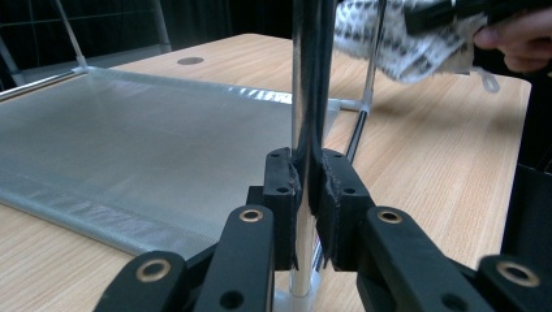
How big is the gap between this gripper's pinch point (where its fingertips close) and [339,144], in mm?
185

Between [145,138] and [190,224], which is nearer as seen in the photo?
[190,224]

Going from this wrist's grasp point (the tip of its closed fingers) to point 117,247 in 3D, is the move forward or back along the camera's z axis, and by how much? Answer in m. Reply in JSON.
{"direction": "forward", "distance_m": 0.075}

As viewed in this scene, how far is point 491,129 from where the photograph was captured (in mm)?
315

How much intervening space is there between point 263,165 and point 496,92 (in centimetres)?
36.8

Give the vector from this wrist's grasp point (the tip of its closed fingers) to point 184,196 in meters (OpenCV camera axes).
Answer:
(-0.085, 0.025, 0.115)

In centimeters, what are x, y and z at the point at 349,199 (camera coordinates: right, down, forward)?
(2.0, 1.2, 7.6)

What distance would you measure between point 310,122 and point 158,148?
242 millimetres

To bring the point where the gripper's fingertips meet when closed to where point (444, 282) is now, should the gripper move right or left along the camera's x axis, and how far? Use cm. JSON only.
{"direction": "right", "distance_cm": 2.0}

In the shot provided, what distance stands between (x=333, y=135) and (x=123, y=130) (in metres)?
0.24

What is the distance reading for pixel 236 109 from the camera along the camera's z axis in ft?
1.18

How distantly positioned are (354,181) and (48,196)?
0.844 feet

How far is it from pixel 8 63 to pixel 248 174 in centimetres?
156.6

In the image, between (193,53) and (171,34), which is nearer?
(193,53)

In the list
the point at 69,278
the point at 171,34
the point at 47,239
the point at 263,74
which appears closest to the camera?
the point at 69,278

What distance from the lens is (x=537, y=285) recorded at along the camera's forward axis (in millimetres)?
52

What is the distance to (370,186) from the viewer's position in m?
0.24

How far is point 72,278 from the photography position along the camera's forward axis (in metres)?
0.17

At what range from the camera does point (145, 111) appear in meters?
0.36

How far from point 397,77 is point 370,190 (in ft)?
0.49

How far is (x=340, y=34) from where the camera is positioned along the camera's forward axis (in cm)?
31.7

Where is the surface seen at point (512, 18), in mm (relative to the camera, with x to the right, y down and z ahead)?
(206, -121, 246)

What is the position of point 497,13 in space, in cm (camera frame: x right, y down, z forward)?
(19.5, -12.6, 24.7)

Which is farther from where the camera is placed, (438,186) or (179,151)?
(179,151)

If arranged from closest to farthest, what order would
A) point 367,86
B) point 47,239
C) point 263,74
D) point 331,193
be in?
point 331,193 < point 47,239 < point 367,86 < point 263,74

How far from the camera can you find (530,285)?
0.05 meters

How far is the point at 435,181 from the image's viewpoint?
9.55 inches
